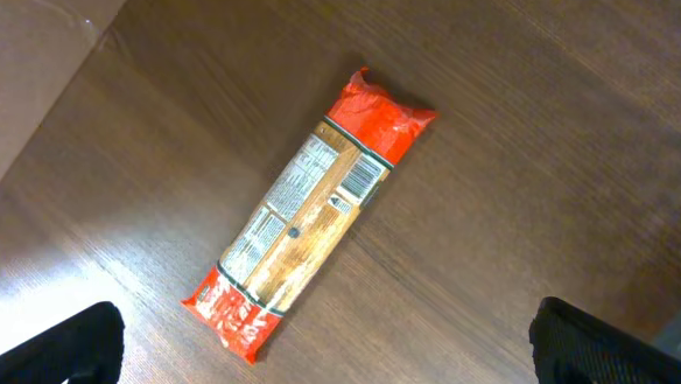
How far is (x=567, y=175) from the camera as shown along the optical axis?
35.1 cm

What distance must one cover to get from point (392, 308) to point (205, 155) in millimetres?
252

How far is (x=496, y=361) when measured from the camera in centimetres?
36.0

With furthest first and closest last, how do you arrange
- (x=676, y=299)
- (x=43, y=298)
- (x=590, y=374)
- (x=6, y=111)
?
1. (x=43, y=298)
2. (x=6, y=111)
3. (x=676, y=299)
4. (x=590, y=374)

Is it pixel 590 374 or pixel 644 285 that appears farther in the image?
pixel 644 285

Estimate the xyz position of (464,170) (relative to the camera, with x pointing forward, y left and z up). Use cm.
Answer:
(36.6, -12.0, 2.0)

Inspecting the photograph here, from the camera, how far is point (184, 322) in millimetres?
411

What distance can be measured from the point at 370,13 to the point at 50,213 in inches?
16.71

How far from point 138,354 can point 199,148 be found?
347mm

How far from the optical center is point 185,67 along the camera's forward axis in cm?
41.2

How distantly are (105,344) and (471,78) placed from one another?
36.5cm

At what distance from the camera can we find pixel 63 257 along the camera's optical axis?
43.5 centimetres

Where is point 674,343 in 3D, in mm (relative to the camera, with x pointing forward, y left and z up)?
(320, -285, -129)

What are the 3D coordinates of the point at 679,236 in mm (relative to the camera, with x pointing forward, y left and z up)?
(336, -305, -40)

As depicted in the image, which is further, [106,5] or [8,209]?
[8,209]

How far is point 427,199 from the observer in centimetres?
37.1

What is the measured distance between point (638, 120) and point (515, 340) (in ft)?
0.764

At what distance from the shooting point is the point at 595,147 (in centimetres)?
34.8

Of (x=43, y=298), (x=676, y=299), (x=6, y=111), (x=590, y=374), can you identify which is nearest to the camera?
(x=590, y=374)

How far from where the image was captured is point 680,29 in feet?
1.107

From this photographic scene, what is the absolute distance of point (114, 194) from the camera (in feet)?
1.394

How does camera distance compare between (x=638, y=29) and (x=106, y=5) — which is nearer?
(x=638, y=29)

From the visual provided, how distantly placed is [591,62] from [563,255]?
182 mm
